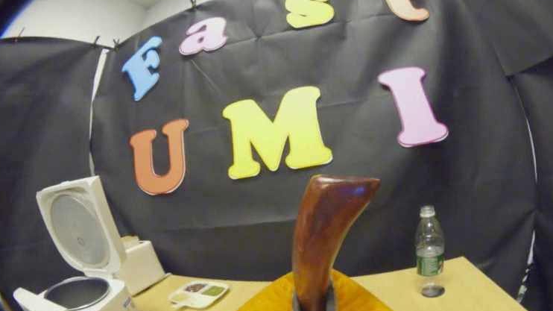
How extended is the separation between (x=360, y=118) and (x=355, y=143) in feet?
0.310

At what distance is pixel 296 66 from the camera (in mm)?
808

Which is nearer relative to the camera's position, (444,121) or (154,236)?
(444,121)

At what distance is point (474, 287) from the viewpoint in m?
0.289

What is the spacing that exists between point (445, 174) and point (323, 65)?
0.584m

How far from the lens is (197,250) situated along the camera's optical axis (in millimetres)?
778

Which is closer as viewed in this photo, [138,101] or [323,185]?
[323,185]

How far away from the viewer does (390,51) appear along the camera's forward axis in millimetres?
700

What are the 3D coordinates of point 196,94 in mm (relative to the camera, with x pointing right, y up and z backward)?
(-323, 277, -880)

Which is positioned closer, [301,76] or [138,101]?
[301,76]

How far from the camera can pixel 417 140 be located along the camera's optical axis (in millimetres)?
627

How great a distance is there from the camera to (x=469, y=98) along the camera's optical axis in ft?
1.896

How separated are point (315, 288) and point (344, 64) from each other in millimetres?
817

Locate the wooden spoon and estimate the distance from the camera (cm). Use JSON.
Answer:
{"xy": [321, 241], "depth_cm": 9.0}

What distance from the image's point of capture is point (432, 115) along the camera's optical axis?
0.619 metres

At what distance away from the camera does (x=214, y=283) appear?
24.09 inches

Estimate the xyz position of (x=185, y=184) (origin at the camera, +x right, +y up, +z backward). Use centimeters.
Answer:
(-33.7, -11.3, -82.7)

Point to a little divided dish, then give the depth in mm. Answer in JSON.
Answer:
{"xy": [198, 292], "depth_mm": 548}

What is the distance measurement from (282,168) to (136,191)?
0.635 meters

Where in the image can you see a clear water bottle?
(429, 251)
